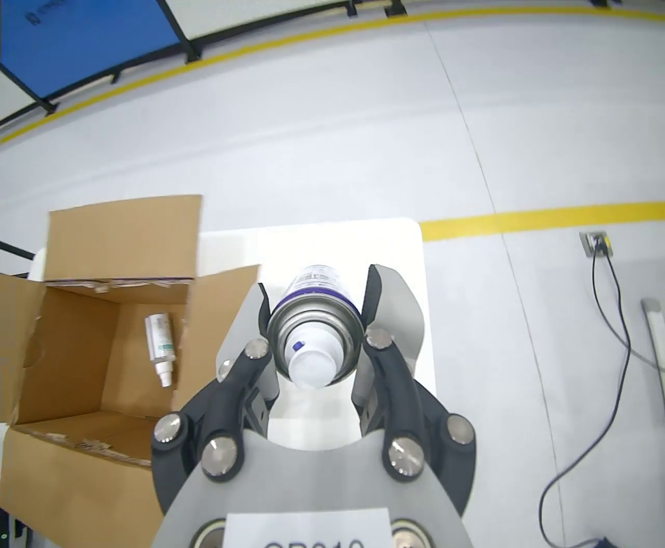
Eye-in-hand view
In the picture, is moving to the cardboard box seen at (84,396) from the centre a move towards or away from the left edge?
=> towards
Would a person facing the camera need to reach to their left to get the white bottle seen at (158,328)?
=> no
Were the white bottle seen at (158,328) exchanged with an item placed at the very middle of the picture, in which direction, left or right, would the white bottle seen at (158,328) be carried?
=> right
